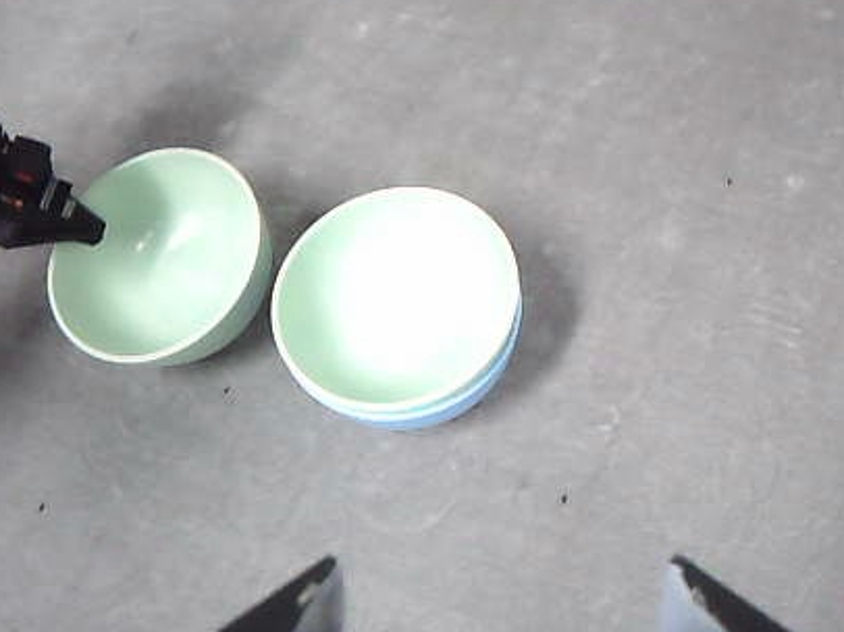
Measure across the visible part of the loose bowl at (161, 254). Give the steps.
Actual size ≈ 12.7 cm
Edges: (50, 256), (271, 256)
Size in the image = 271 - 50 = 221 px
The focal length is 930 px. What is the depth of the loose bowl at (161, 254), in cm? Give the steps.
Distance = focal length * actual size / size in the image = 930 * 12.7 / 221 = 53.4 cm
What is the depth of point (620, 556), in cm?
49.8
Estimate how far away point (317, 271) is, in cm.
53.4
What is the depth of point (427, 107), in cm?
64.6
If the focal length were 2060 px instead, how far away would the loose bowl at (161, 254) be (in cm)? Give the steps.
Distance = focal length * actual size / size in the image = 2060 * 12.7 / 221 = 118.4 cm
